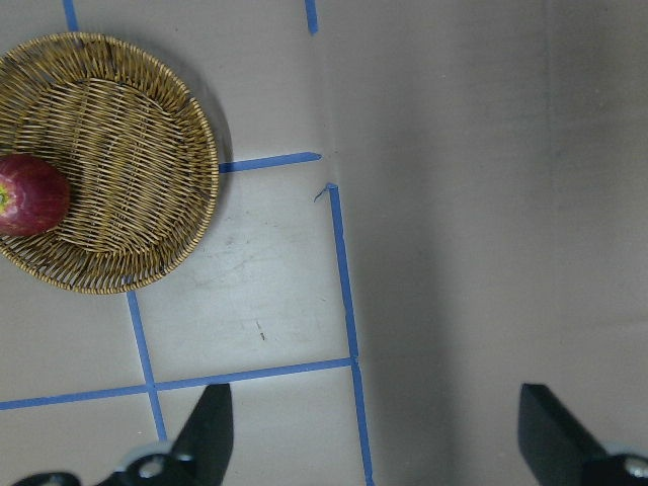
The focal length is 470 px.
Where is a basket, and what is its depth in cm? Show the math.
Position in the image: (91, 105)
Edge pixels: (109, 36), (109, 293)
Size in pixels = 293 - 36 = 257 px
Actual size ≈ 24.7 cm
Distance from the camera = focal length × actual size / size in pixels = 470 × 24.7 / 257 = 45.2 cm
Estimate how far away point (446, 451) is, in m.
0.566
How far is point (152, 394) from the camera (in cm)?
54.3
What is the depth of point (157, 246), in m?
0.497
